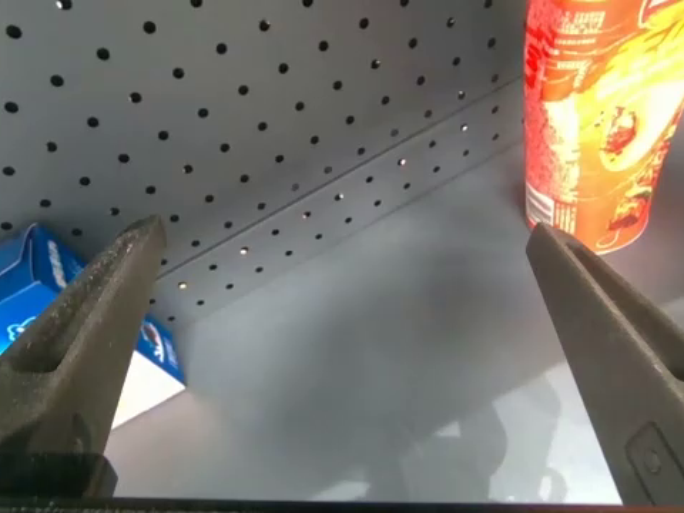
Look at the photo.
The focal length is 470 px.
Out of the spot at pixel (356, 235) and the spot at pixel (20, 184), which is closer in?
The spot at pixel (20, 184).

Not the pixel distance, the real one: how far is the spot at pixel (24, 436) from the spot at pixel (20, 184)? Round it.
23 cm.

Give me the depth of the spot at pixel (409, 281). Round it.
34 cm.

